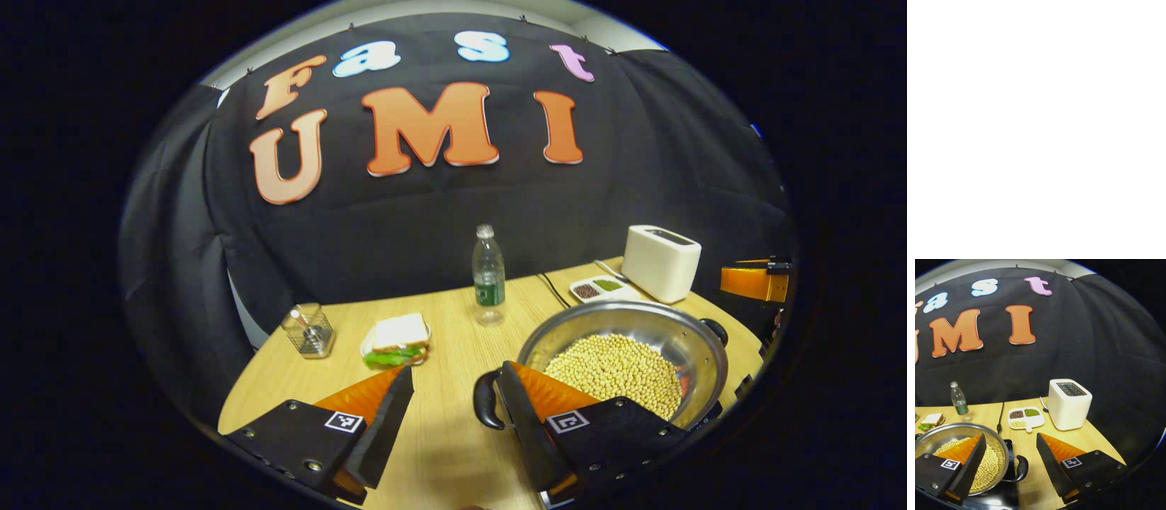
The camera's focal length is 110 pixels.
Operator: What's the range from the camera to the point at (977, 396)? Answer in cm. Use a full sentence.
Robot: Relative to the camera, the point at (977, 396) sits at a depth of 62.4 cm.
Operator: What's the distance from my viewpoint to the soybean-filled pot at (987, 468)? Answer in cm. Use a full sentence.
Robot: The soybean-filled pot at (987, 468) appears at a camera distance of 16.9 cm.
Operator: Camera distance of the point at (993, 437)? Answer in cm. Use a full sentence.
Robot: The point at (993, 437) appears at a camera distance of 22.5 cm.
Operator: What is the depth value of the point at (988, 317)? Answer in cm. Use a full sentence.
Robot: Seen from the camera, the point at (988, 317) lies at a depth of 44.1 cm.
